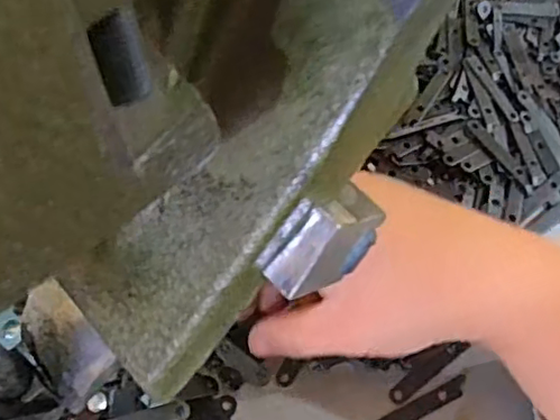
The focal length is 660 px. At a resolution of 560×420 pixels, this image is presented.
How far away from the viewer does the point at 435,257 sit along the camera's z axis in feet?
0.828

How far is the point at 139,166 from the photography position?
0.087 metres

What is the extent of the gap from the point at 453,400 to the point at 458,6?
0.253 metres

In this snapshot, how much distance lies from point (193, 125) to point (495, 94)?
33.8 cm

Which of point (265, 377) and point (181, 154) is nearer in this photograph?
point (181, 154)

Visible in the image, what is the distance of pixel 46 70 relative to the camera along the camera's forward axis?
6.4 centimetres

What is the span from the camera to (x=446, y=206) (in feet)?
0.896

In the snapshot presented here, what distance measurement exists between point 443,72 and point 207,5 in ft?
1.030

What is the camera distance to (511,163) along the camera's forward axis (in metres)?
0.369

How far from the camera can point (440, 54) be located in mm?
409

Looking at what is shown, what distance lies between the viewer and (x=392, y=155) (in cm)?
36.9

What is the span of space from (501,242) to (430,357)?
0.278ft

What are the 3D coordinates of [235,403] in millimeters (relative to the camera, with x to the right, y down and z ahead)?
(-21, 91, 312)

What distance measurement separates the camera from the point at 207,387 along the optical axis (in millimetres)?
315

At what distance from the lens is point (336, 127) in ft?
0.362

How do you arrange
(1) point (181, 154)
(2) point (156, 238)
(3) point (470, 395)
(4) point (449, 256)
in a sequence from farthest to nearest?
(3) point (470, 395), (4) point (449, 256), (2) point (156, 238), (1) point (181, 154)

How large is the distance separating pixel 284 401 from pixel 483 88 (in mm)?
218

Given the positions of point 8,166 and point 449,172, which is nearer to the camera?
point 8,166

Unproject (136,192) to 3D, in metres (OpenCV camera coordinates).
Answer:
(-0.019, -0.002, 0.089)

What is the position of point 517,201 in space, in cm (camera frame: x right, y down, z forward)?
(13.3, -0.5, 36.2)

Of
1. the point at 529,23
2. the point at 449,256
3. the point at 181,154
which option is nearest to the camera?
the point at 181,154
